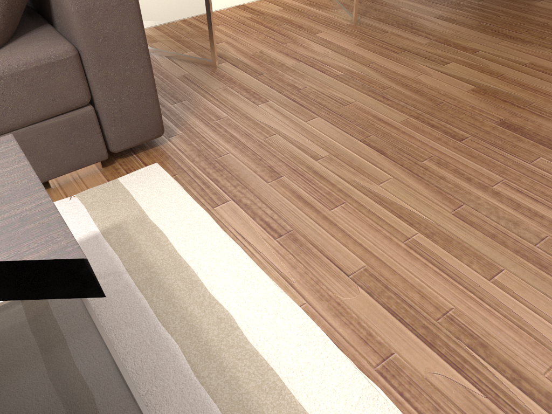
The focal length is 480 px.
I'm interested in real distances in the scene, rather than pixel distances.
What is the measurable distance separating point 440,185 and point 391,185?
194 mm

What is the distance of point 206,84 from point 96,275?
4.70ft

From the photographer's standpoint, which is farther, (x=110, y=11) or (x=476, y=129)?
(x=476, y=129)

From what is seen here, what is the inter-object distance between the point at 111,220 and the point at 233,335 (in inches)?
28.1

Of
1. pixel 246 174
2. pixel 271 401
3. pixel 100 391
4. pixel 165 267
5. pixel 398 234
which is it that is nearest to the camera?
pixel 100 391

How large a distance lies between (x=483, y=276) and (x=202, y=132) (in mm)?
1375

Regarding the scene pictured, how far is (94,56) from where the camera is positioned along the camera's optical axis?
5.82ft

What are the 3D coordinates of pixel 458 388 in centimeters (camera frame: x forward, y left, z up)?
(125, -48, -47)

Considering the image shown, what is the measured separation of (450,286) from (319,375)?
1.74 feet

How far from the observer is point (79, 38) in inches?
67.7

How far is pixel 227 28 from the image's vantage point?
3.34 metres

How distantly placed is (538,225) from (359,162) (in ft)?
2.37

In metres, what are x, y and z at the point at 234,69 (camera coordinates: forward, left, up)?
(2.81, 0.24, 0.81)

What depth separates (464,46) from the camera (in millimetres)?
2981

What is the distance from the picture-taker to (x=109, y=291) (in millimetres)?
1527

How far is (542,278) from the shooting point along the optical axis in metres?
1.53

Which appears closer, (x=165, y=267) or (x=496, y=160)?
(x=165, y=267)

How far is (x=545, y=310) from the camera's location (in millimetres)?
1434

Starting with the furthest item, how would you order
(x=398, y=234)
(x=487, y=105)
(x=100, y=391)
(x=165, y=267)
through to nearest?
(x=487, y=105), (x=398, y=234), (x=165, y=267), (x=100, y=391)

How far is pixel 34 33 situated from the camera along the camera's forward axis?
5.86ft

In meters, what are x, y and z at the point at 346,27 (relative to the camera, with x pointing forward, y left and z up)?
(3.29, -0.48, 1.23)

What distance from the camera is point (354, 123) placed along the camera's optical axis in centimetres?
230
